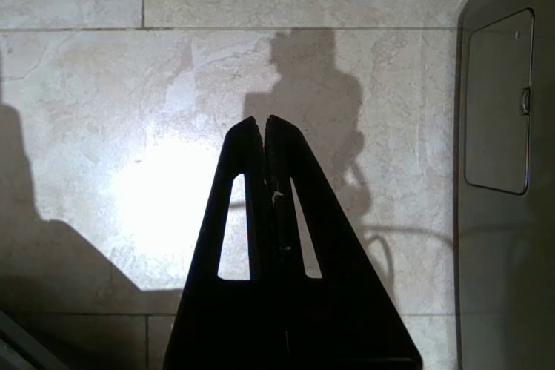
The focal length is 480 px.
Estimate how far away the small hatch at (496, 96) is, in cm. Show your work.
Real size ≈ 16.4 cm
Edges: (493, 189), (500, 19)
Size in pixels = sqrt((500 - 493)^2 + (189 - 19)^2) = 170 px
Distance from the camera = focal length * real size / size in pixels = 480 * 16.4 / 170 = 46.3 cm
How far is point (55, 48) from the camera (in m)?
0.55
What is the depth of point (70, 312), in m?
0.56
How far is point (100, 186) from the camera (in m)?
0.56
